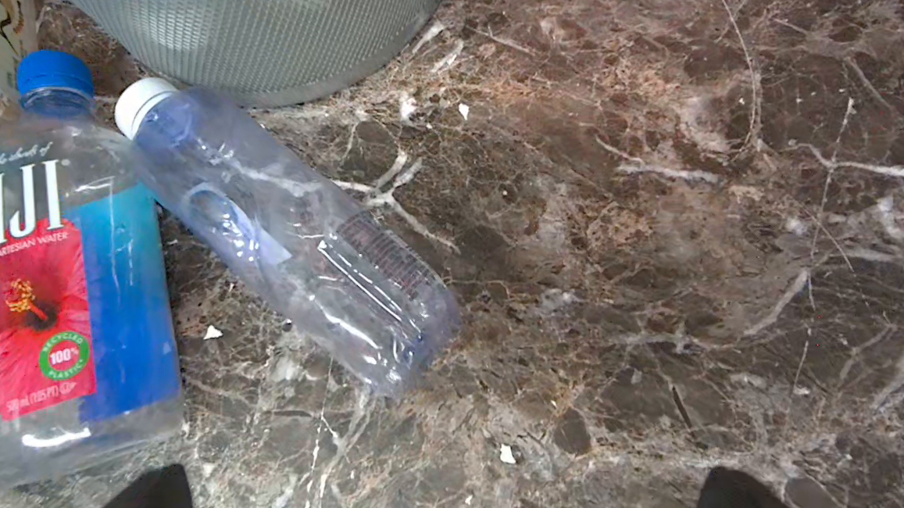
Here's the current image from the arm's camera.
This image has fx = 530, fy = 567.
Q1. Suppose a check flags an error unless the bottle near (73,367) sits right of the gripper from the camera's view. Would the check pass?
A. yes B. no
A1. B

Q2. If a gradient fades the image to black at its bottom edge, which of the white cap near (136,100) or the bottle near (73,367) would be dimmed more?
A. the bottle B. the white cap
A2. A

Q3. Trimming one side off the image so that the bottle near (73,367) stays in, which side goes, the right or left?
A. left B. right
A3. B

